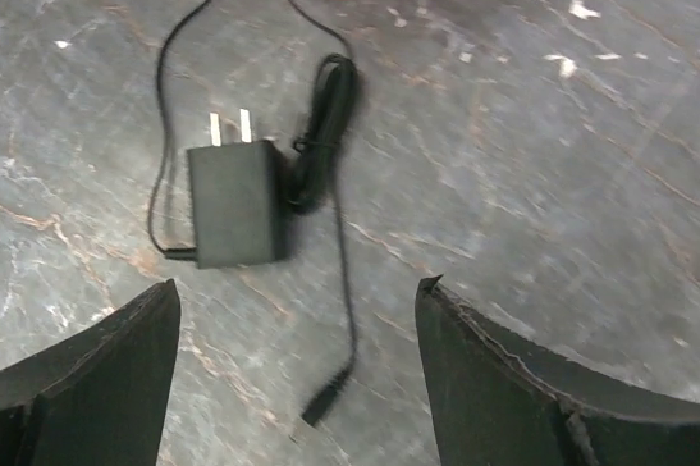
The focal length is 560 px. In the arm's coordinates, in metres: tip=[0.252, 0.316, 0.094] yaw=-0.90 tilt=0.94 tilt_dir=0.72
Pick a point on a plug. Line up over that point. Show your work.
Plug: at (236, 170)
Where the gripper would land: (313, 280)
Error right in the picture ~ -0.028 m
Error up in the picture ~ 0.043 m
Picture right, in the arm's axes = (cos(yaw), sin(yaw)) = (cos(-0.90), sin(-0.90)) = (0.622, -0.783)
Picture up, in the arm's axes = (-sin(yaw), cos(yaw)) = (0.783, 0.622)
Move = error right * picture right + error up * picture up = -0.028 * (0.622, -0.783) + 0.043 * (0.783, 0.622) = (0.016, 0.049) m
New position = tip + move = (0.252, 0.316) + (0.016, 0.049) = (0.268, 0.365) m
Length of the move = sqrt(0.016**2 + 0.049**2) = 0.052 m
Lined up to begin with (within 0.02 m)? 0.052 >= 0.02, so no
